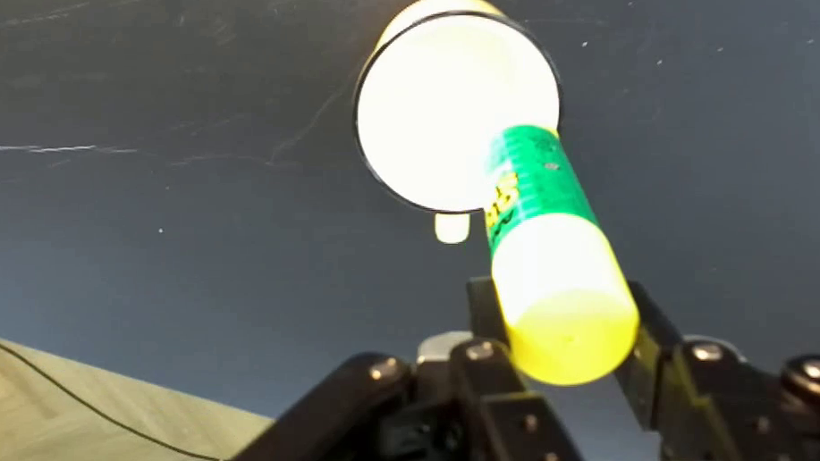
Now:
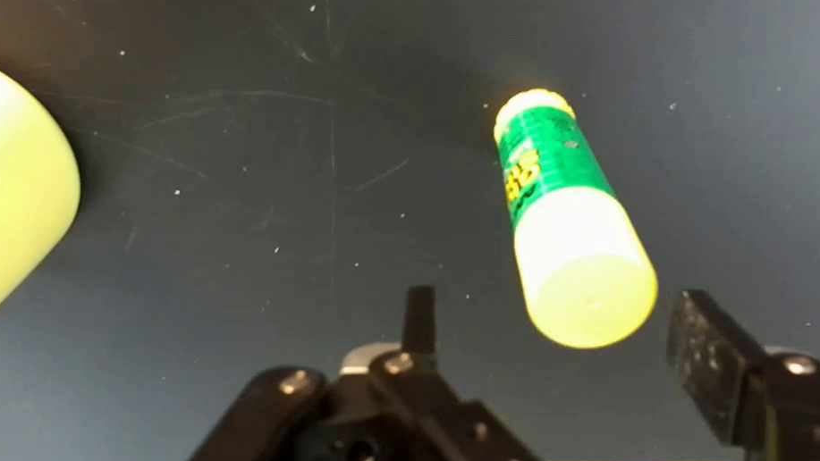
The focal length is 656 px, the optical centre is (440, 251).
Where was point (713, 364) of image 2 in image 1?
on the gripper
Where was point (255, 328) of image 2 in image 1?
[650, 137]
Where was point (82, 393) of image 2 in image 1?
hidden
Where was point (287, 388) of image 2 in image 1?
on the gripper
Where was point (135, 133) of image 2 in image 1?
[550, 10]
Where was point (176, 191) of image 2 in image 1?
[582, 44]
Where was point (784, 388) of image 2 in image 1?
on the gripper
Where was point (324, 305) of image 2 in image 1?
[699, 95]
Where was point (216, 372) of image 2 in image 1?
[626, 188]
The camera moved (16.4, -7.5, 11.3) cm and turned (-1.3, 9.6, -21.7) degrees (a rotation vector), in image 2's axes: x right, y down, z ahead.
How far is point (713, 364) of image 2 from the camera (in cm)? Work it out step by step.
In image 1: it moves with the camera, so can't triangulate
Estimated depth: about 14.3 cm
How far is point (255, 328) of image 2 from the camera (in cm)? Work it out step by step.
In image 1: (650, 137)
Lens distortion: small
With the camera's turn undone = (650, 137) rotated by (1.3, -9.6, 21.7) degrees = (565, 190)
Disparity in x = 565 - 255 = 310 px
Pixels from centre = 565 - 440 = 125 px
Depth = (focal length * move right - pixels from centre * move ahead) / disparity = (656 * 16.4 - 125 * 11.3) / 310 = (10758.4 - 1412.5) / 310 = 9345.9 / 310 = 30.1 cm
